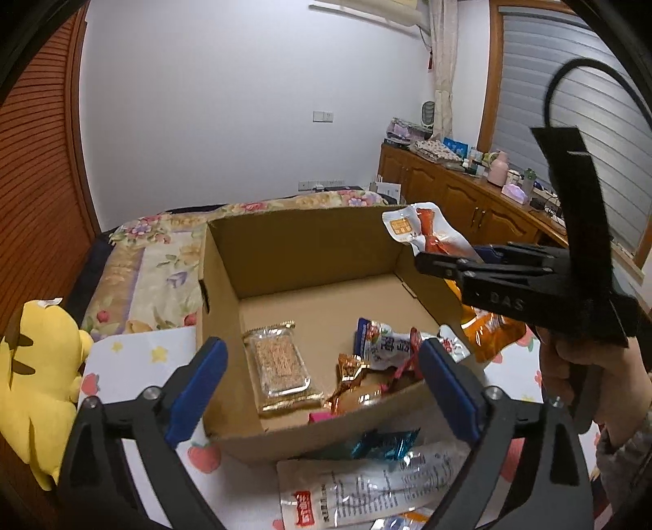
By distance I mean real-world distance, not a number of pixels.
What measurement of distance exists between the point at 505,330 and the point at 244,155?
192.2 centimetres

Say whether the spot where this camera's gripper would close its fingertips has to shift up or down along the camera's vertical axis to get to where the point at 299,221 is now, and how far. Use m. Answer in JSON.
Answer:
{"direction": "up", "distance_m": 0.095}

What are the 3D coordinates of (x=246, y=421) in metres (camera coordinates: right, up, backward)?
(-0.059, -0.115, -0.161)

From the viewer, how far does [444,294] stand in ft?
1.049

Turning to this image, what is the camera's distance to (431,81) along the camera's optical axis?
161.8 centimetres

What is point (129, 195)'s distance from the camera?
4.750 feet

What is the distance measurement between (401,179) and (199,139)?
5.226ft

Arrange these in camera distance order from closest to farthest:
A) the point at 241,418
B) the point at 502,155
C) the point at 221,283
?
the point at 241,418, the point at 221,283, the point at 502,155

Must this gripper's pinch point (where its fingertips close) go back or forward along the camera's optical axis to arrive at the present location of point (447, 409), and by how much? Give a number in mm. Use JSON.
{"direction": "back", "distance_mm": 57}

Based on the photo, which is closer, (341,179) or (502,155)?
(502,155)

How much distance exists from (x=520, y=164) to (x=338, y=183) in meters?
1.532

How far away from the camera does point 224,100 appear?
135.3 cm

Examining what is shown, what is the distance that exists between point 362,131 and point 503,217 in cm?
134.5

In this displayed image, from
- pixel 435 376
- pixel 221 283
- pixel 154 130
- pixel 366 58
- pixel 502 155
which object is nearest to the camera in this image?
pixel 435 376

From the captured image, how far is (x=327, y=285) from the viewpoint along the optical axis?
0.375 m

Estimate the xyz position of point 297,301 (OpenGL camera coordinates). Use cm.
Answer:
(-3.6, -4.2, -34.2)

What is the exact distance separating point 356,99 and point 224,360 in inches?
84.34

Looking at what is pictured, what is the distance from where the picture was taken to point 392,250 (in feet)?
1.261

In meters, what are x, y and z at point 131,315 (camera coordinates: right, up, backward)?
(-0.525, -0.121, -0.529)

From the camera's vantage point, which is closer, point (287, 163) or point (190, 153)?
point (190, 153)

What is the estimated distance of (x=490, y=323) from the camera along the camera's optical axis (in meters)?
0.148

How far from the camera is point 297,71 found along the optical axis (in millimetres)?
1389

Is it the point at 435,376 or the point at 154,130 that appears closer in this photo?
the point at 435,376

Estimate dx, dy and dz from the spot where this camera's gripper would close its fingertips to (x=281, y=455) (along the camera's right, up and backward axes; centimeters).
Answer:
(-3.3, -11.0, -2.5)

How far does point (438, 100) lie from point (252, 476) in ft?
7.381

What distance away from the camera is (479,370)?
9.45 inches

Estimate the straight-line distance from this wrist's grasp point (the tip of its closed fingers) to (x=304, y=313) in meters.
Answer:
0.199
